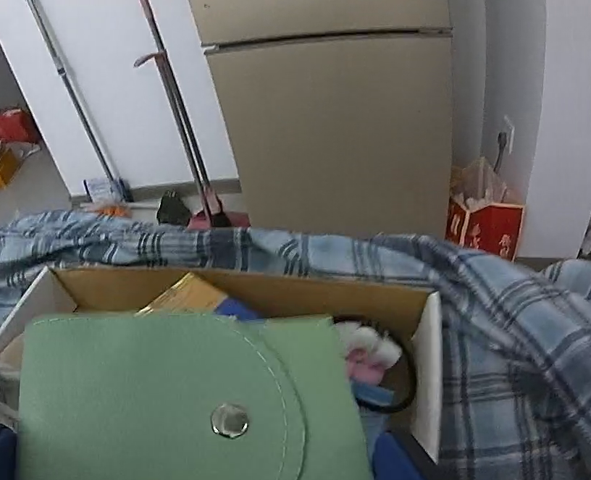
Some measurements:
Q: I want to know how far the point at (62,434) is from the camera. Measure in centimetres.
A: 9.4cm
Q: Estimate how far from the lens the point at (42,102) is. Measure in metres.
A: 1.537m
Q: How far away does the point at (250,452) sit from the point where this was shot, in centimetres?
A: 10.4cm
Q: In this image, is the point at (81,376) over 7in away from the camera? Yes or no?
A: no
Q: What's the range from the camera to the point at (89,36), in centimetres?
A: 136.8cm
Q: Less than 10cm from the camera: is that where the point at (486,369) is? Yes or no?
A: no
